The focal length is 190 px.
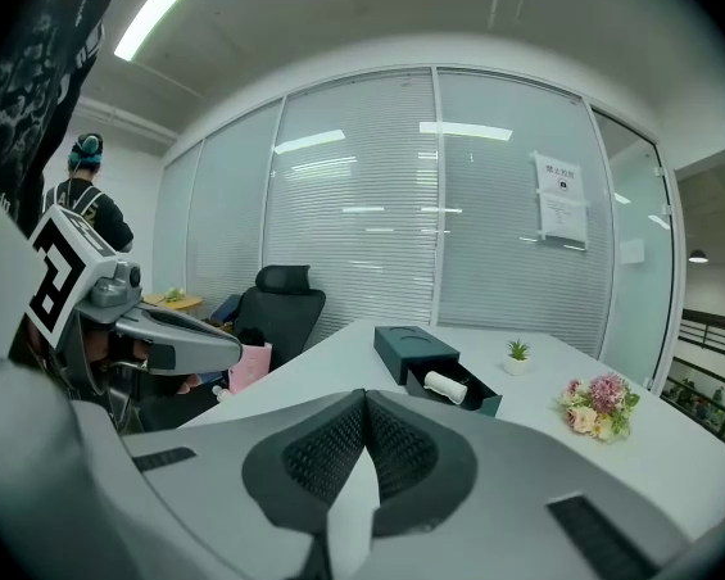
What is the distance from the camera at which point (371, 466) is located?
194 mm

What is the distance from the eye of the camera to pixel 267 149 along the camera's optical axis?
120.0cm

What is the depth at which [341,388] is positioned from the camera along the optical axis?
0.378 metres

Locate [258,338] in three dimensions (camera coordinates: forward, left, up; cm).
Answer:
(86.7, 50.8, -23.4)

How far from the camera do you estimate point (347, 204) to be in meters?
1.056

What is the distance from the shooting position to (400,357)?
1.300 feet

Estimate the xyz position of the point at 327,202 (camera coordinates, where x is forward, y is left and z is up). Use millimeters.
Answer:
(1086, 205, 522)

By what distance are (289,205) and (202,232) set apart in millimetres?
1016

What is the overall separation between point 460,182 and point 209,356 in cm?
116.8

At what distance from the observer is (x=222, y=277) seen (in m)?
1.364

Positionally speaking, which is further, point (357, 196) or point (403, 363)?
point (357, 196)

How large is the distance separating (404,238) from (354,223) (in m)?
0.289

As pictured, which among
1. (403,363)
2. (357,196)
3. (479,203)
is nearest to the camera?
(403,363)

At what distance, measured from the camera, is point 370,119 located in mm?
989

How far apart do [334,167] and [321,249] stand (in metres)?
0.517

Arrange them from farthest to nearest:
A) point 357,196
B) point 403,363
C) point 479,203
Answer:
point 357,196 > point 479,203 > point 403,363

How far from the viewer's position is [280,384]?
14.63 inches

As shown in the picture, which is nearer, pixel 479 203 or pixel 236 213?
pixel 479 203

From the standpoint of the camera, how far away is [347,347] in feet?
2.037

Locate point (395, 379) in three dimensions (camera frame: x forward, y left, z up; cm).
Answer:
(41.3, -7.6, -20.3)

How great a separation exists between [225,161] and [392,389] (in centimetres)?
210.7

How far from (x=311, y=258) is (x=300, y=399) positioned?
3.007 feet

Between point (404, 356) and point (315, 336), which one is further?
point (315, 336)
